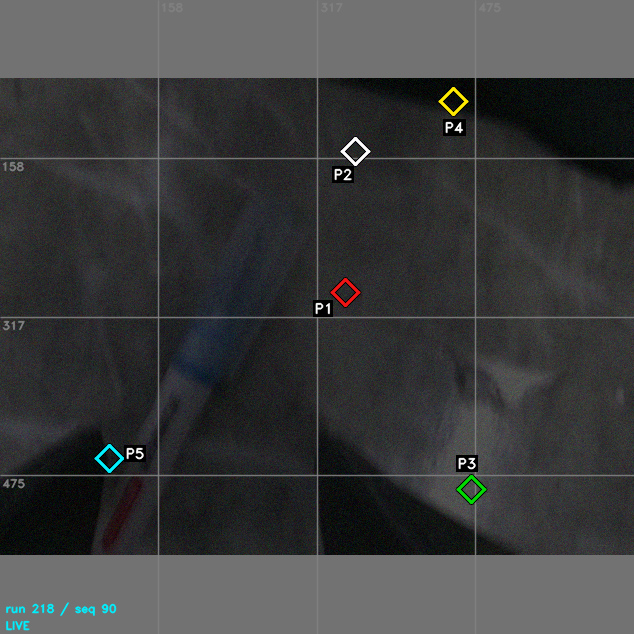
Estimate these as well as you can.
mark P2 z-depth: 15 centimetres.
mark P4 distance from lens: 15 centimetres.
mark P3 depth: 16 centimetres.
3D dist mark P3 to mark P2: 9 centimetres.
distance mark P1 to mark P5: 7 centimetres.
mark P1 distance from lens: 15 centimetres.
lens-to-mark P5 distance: 15 centimetres.
